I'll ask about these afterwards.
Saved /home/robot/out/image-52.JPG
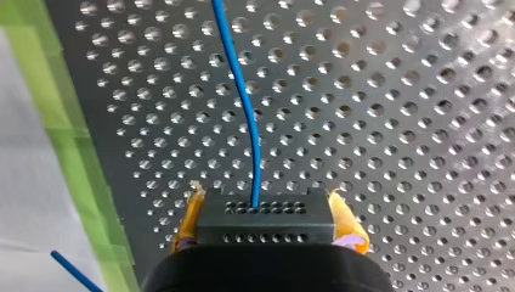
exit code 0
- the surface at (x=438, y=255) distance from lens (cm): 29.0
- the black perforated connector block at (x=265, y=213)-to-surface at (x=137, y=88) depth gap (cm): 16.0
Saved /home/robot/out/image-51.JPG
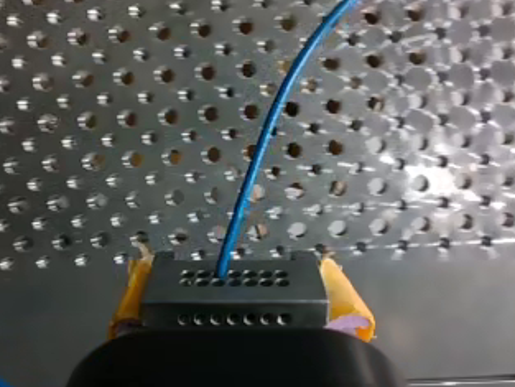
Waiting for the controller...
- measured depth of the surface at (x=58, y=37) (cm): 23.9
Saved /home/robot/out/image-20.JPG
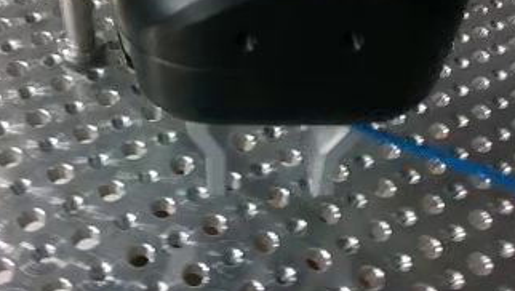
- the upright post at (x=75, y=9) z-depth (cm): 18.9
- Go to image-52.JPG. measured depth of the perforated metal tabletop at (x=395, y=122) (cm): 24.4
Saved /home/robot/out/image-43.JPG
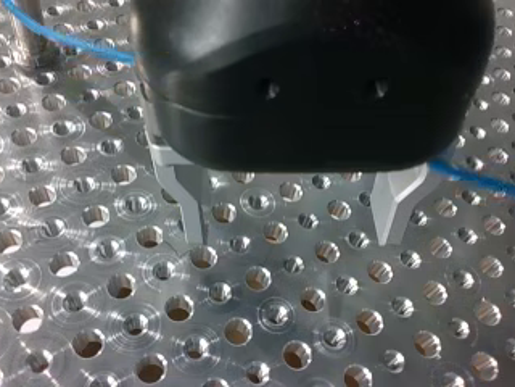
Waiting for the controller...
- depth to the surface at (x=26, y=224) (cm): 16.5
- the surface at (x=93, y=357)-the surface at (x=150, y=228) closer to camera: surface at (x=93, y=357)
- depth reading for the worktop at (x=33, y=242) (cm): 16.2
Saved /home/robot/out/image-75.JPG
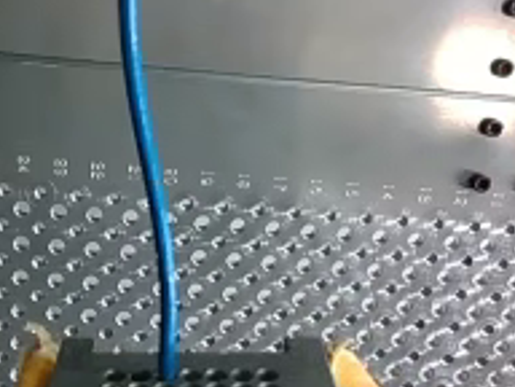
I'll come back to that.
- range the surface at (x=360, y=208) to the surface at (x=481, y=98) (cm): 8.4
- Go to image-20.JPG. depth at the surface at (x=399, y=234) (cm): 19.0
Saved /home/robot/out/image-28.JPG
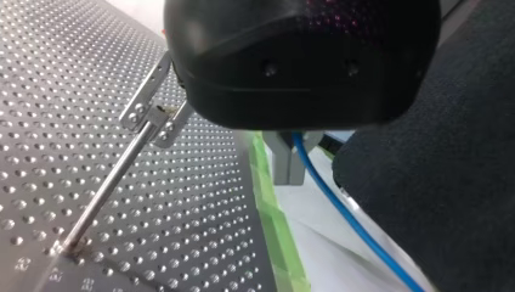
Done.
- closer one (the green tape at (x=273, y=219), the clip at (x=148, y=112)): clip
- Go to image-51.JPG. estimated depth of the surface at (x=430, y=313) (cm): 25.3
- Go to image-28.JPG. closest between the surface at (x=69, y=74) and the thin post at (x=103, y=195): thin post at (x=103, y=195)
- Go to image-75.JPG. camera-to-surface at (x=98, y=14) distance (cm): 41.6
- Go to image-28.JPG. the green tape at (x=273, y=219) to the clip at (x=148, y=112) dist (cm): 29.6
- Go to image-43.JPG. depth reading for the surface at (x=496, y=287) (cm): 18.0
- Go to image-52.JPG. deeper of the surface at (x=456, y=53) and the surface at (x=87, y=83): surface at (x=87, y=83)
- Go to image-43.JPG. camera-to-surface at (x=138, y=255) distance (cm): 16.5
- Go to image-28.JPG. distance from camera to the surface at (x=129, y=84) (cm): 51.4
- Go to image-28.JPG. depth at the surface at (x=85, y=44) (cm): 52.3
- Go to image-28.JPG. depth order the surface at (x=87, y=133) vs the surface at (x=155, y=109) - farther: surface at (x=87, y=133)
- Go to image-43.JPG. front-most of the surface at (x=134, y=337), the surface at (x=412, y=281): surface at (x=134, y=337)
